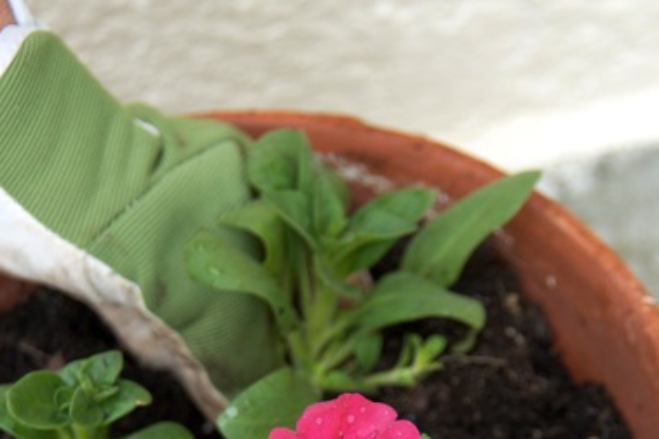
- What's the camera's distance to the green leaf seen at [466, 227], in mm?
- About 726 mm.
